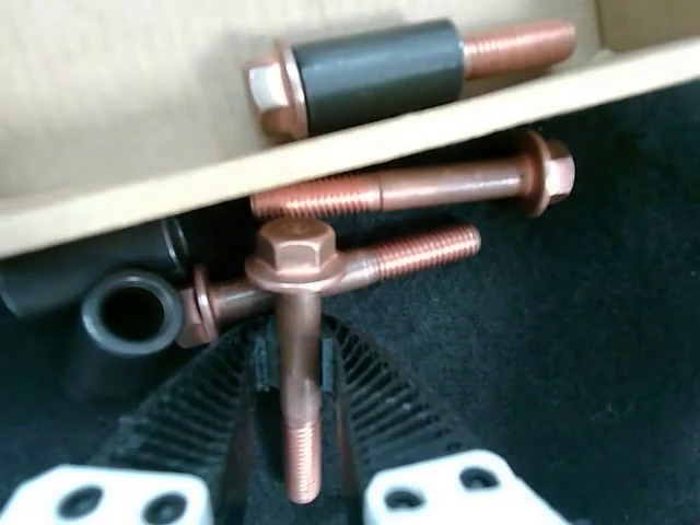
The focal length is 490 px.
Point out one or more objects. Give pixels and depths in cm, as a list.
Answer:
- spare sleeve (129, 313): 12.0 cm
- copper bolt (291, 261): 10.8 cm

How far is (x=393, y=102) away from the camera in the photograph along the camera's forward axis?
12.1 centimetres

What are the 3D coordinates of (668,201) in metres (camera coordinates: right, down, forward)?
(0.099, -0.018, 0.154)

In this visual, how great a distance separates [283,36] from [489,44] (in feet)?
0.170

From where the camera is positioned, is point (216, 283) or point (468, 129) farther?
point (216, 283)

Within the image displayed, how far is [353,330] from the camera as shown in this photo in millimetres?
118

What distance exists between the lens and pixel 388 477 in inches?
3.09

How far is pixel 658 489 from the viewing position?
0.171m

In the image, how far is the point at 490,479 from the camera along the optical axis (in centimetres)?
7.9

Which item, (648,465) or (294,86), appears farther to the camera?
(648,465)

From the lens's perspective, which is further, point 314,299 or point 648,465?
point 648,465

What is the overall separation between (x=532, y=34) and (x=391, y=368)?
9.1 centimetres

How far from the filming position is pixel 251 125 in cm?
12.8

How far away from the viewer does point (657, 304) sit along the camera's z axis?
15.9 cm

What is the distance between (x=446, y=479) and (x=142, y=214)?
0.068 metres

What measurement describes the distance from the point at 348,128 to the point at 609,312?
103 millimetres

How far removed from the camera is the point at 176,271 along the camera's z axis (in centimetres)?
12.1

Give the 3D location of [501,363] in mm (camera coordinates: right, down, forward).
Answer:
(48, 33, 158)
